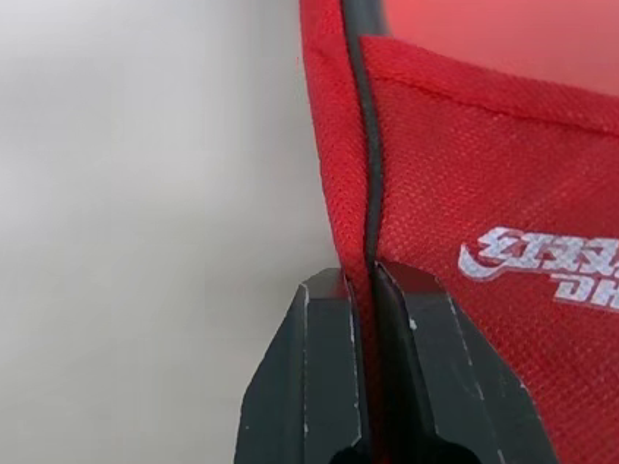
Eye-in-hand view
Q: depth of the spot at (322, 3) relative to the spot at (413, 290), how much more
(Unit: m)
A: 0.034 metres
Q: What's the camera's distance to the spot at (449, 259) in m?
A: 0.102 metres
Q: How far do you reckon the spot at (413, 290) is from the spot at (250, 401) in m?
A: 0.029 metres
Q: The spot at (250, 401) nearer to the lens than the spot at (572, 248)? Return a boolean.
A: true
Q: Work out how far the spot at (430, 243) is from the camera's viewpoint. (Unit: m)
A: 0.104 metres
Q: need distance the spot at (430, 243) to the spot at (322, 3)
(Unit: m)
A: 0.054 metres
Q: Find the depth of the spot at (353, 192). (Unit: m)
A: 0.106 metres
